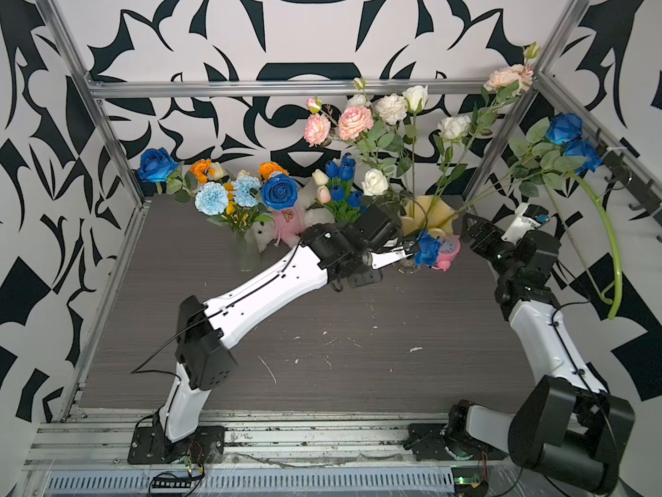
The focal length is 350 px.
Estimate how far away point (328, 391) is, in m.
0.83
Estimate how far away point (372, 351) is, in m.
0.90
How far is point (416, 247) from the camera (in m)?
0.66
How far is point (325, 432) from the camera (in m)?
0.78
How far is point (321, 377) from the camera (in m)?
0.85
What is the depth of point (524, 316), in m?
0.57
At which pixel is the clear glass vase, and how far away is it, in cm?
(245, 262), 100.4 cm
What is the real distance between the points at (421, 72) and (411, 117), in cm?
19.8
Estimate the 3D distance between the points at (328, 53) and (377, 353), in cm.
78.3
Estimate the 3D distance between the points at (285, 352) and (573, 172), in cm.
73.5
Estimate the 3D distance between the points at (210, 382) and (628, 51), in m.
1.01
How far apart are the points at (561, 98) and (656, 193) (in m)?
0.33
